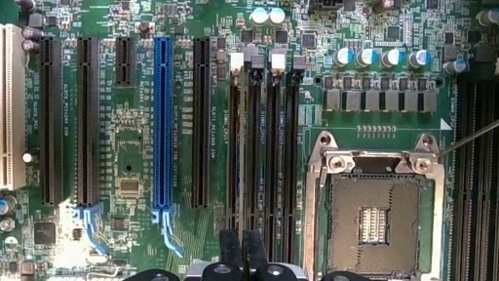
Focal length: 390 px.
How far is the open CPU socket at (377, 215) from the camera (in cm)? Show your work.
True size ≈ 7.7 cm
Edges: (305, 214), (442, 217)
Size in the image = √((442 - 305)² + (217 - 214)²) = 137 px
Distance = focal length × true size / size in the image = 390 × 7.7 / 137 = 21.9 cm
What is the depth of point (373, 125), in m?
0.210
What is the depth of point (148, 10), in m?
0.209
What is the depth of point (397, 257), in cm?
21.2
